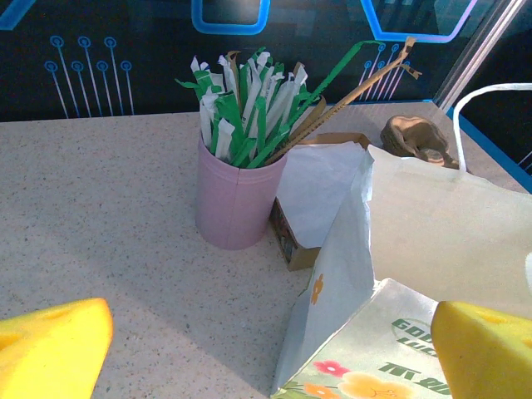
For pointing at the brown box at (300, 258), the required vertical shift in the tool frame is down.
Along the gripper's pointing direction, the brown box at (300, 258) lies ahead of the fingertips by 0.27 m.
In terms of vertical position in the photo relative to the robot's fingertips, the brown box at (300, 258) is further up.
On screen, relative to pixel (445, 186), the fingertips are lower.
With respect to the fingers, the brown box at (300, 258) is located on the right.
